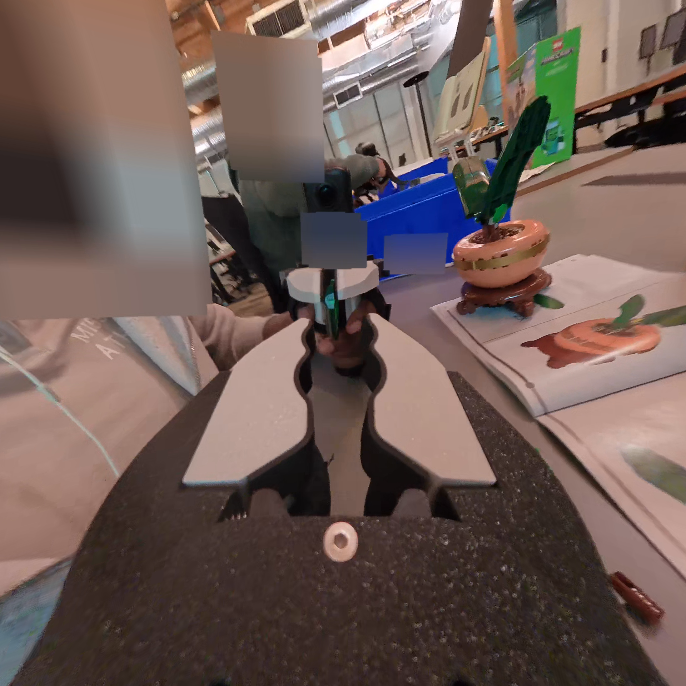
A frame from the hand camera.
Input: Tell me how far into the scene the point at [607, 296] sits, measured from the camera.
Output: Approx. 25.2 centimetres.
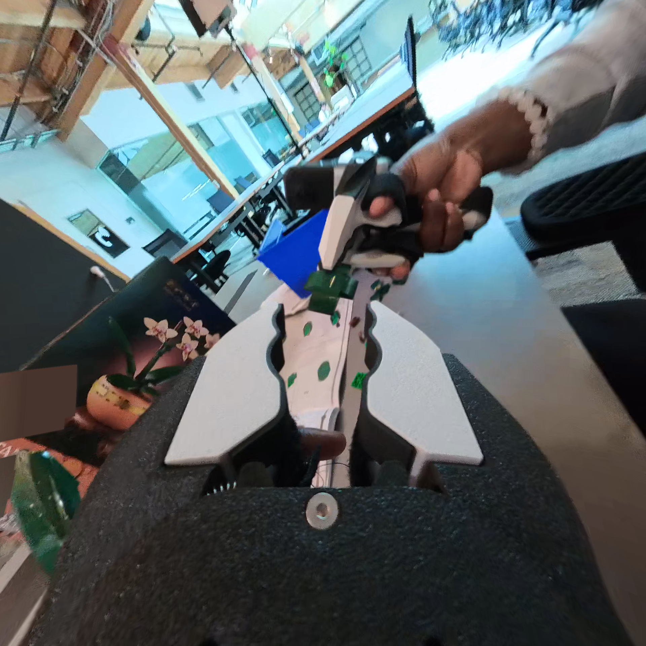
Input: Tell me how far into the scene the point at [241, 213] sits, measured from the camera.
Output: Approx. 288.7 centimetres.
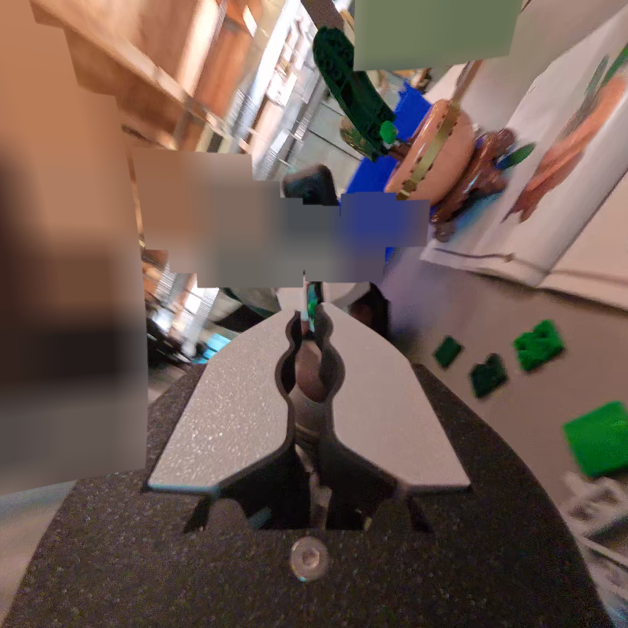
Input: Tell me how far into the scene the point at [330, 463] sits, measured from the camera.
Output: Approx. 7.2 centimetres.
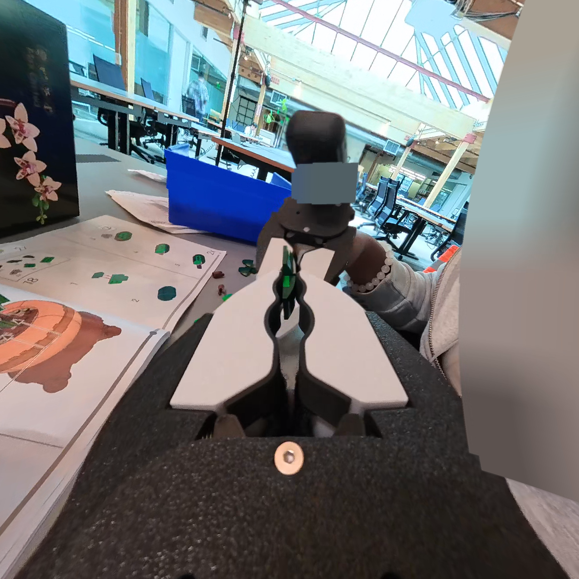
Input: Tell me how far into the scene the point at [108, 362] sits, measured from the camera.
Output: Approx. 15.8 centimetres.
